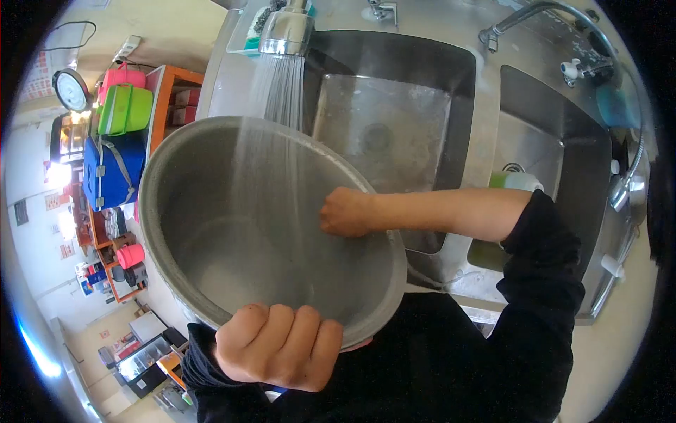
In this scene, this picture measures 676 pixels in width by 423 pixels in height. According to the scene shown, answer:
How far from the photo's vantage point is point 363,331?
0.587 ft

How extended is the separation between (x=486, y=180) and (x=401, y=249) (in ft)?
0.77

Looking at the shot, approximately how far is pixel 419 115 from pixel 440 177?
0.685ft

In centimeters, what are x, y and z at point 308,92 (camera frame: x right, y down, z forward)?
(-8.8, -41.7, 69.5)

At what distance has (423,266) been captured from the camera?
1.365 feet

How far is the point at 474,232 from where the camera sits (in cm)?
20.9

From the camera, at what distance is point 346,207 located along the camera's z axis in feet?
1.00

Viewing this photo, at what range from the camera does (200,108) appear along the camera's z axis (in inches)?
19.96

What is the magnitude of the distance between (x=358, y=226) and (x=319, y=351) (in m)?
0.19

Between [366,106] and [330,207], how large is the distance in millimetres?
500

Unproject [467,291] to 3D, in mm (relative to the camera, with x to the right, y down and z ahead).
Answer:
(297, 181, 392)

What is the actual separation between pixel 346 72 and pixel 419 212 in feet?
2.10

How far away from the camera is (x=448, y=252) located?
0.40 metres

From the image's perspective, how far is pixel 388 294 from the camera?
9.42 inches

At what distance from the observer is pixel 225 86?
48.1 centimetres

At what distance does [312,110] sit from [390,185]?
0.38 meters

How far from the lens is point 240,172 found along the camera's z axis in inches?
14.68

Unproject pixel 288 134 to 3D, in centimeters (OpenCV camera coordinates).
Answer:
(-8.2, -13.7, 37.6)
